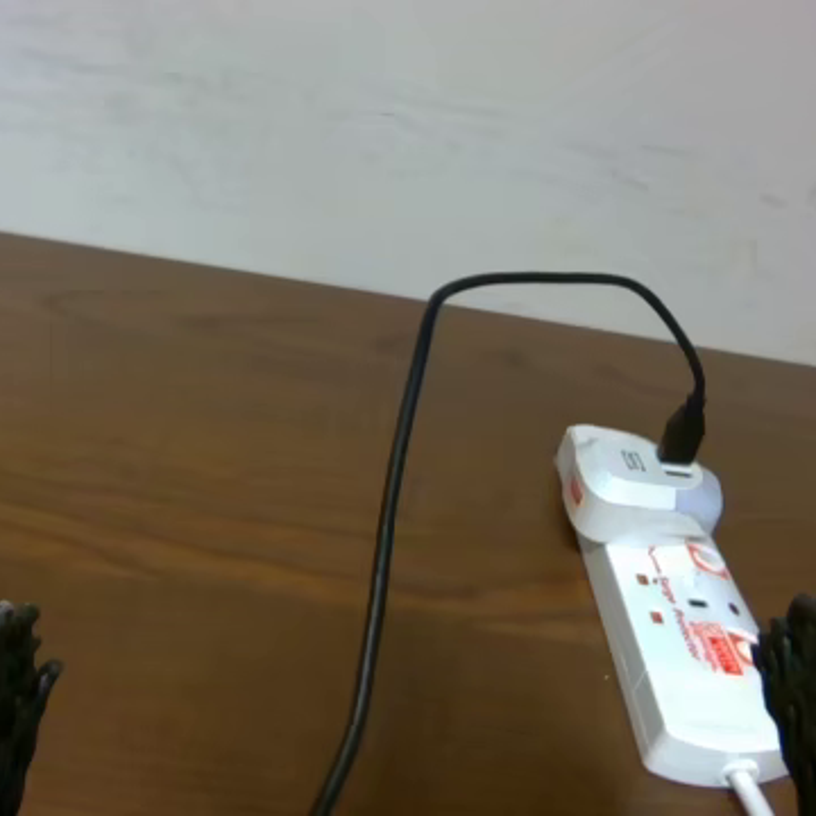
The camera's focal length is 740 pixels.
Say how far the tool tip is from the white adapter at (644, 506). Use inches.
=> 10.6 in from the fingertips.
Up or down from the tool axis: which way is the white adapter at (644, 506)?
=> Move the gripper down.
